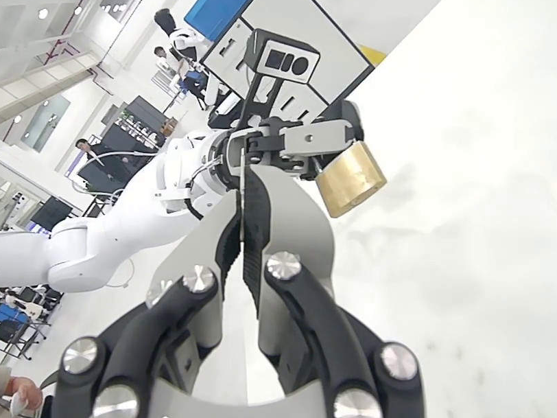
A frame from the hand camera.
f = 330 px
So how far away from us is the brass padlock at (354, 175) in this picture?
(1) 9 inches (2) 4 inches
(1)

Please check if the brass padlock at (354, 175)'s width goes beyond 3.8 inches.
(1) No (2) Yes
(1)

